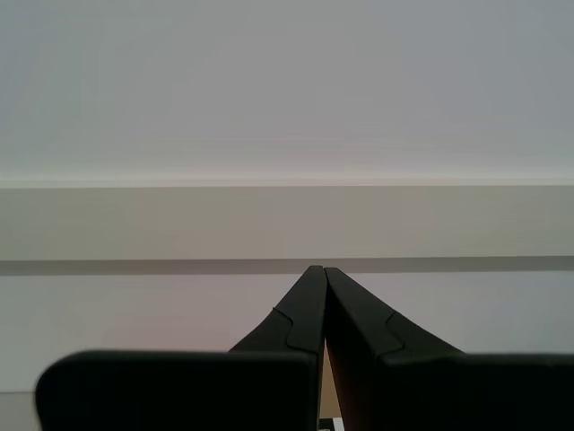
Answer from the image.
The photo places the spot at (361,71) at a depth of 380 mm.
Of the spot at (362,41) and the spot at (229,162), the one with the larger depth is the spot at (229,162).
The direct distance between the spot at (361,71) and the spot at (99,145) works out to 316 mm.
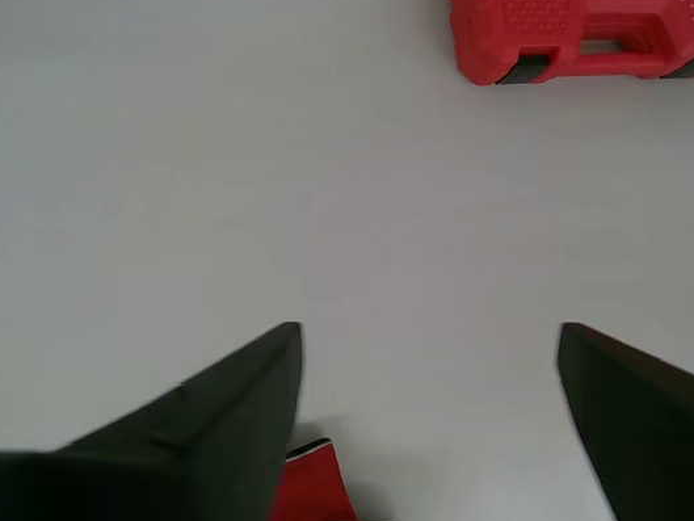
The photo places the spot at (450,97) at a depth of 465 mm.
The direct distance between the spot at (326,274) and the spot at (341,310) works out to 32 mm.
